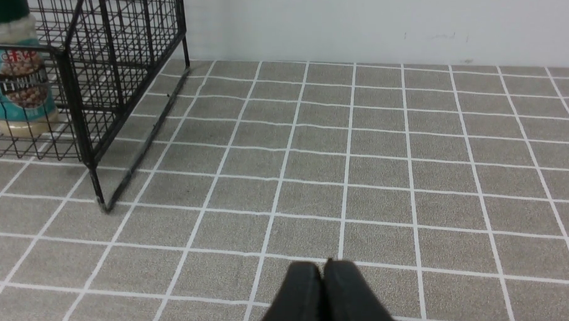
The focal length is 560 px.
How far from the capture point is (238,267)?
0.349 meters

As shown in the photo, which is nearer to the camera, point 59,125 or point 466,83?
point 59,125

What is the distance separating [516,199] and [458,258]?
0.082 m

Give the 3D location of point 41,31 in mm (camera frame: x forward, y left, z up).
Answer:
(618, 261, 139)

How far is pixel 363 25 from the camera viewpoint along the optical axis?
58.0 centimetres

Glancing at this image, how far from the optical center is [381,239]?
366 millimetres

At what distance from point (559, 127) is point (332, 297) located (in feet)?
1.460

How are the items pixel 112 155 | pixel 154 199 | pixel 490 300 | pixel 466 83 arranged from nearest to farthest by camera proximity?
pixel 490 300
pixel 154 199
pixel 112 155
pixel 466 83

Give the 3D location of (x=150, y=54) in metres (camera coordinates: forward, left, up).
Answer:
(0.520, 0.123, 0.097)

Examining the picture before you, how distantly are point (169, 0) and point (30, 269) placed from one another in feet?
1.014

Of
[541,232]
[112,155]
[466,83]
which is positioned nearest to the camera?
[541,232]

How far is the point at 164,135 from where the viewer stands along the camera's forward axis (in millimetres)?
482

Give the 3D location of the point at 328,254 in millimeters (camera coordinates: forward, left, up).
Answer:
(357, -28, -60)

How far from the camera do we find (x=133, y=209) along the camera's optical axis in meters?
0.400

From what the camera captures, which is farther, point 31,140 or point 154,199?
point 31,140

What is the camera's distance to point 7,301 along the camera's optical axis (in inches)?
12.99

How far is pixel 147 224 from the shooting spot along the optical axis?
38.5 cm

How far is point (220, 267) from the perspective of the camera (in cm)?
35.0

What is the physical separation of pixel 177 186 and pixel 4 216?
0.382 feet

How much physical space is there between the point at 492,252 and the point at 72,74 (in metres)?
0.286

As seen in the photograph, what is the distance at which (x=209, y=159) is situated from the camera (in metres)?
0.451

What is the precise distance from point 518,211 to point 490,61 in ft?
0.827
